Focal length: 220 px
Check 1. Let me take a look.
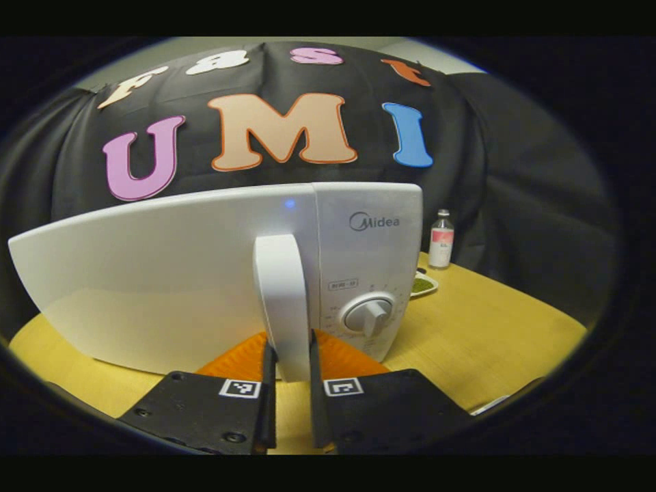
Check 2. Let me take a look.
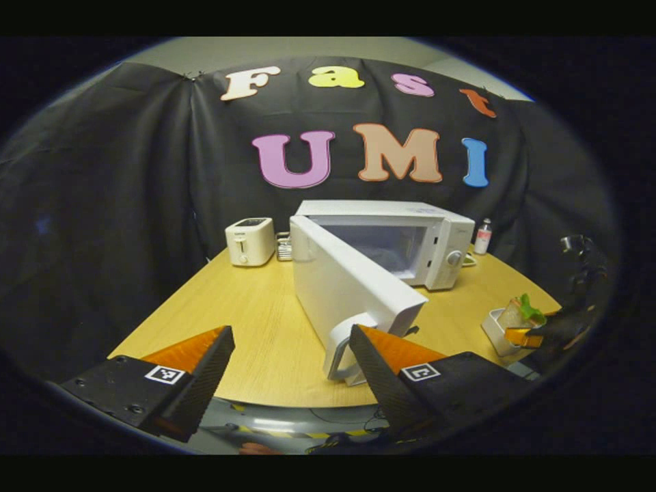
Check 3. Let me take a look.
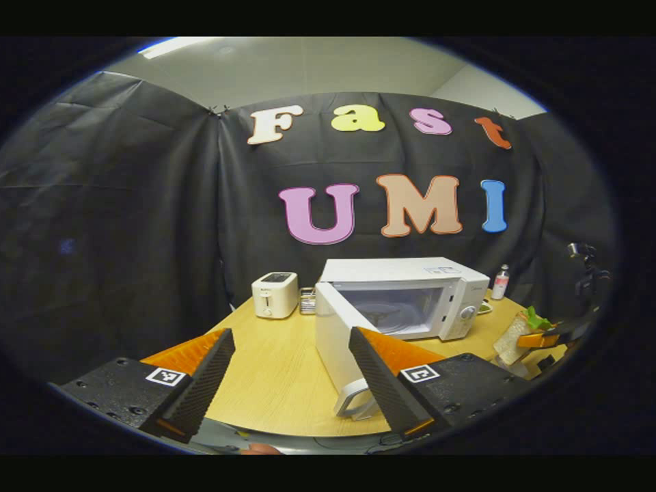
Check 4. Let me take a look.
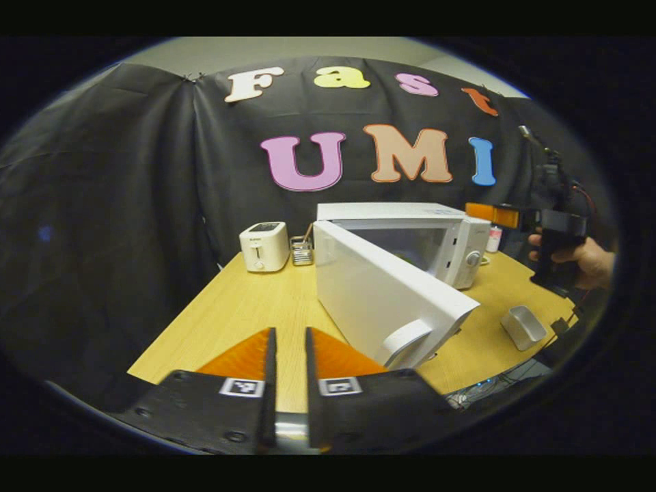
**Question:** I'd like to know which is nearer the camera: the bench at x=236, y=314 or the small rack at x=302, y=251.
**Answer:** the bench

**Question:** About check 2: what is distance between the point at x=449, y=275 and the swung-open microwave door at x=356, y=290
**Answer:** 15.8 in

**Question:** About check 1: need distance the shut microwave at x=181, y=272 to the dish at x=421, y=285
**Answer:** 17.1 in

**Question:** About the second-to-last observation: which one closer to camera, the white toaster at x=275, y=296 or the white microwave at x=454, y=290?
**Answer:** the white microwave

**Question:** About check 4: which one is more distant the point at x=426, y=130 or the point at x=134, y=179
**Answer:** the point at x=426, y=130

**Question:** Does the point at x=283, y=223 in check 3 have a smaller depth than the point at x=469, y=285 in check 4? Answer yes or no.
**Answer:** no

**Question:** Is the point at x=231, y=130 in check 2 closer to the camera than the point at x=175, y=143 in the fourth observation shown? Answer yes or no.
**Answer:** no

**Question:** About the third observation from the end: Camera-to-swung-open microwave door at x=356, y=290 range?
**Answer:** 8.2 in

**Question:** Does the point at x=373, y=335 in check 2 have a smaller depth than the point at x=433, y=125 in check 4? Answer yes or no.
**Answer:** yes

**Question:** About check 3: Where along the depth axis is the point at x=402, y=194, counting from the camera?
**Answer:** 32.5 in

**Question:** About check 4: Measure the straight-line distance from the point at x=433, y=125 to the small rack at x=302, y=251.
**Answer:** 31.6 in

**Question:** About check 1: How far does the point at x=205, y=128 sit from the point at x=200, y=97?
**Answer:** 5.0 in

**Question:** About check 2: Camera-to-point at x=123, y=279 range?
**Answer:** 19.0 in

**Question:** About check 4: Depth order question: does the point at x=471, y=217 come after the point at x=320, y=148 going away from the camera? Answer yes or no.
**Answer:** no

